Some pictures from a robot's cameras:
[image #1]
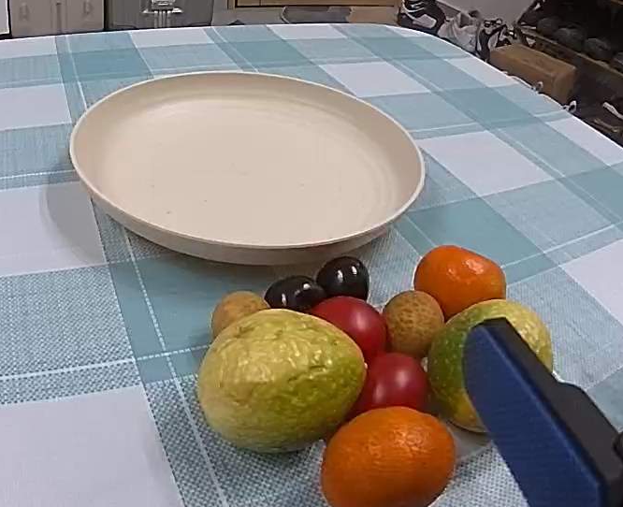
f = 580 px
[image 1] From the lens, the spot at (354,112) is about 37.7 cm away.
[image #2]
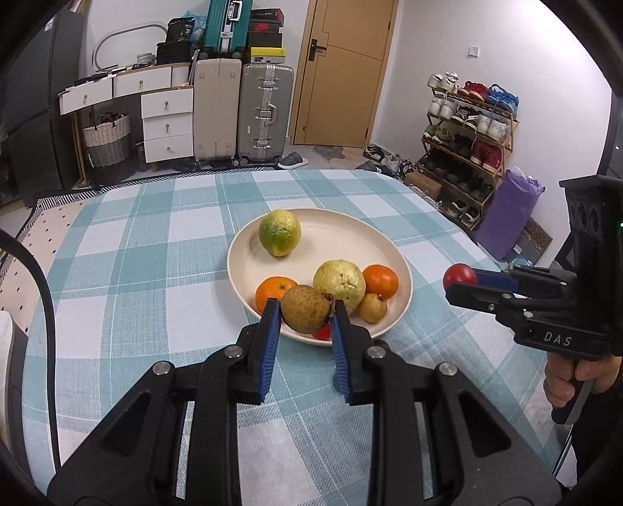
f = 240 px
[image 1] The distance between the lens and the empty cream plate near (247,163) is 34.7 cm.
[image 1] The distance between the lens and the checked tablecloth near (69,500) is 16.9 cm.
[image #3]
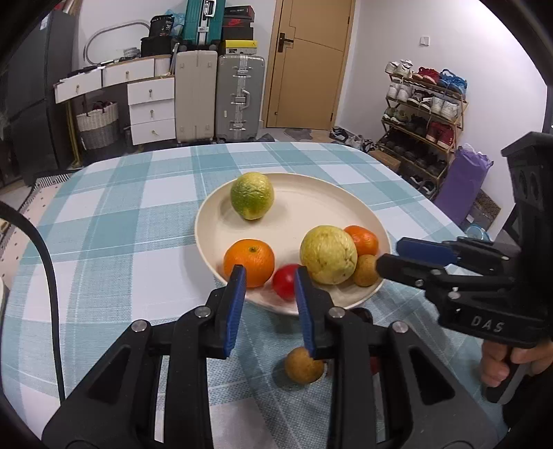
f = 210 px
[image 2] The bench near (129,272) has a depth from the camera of 22.6 cm.
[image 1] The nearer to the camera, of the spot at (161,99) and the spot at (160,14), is the spot at (161,99).
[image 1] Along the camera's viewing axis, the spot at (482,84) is 54.9 cm out.
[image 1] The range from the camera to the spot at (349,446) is 17.6 cm.
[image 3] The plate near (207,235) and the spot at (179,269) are 4.4 cm apart.
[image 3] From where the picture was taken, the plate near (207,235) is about 20.2 cm away.
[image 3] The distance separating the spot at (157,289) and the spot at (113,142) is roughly 168.8 cm.
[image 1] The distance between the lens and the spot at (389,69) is 54.6 cm.
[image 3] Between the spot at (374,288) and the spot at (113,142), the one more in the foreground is the spot at (374,288).
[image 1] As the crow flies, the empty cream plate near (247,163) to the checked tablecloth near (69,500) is 23.1 cm.
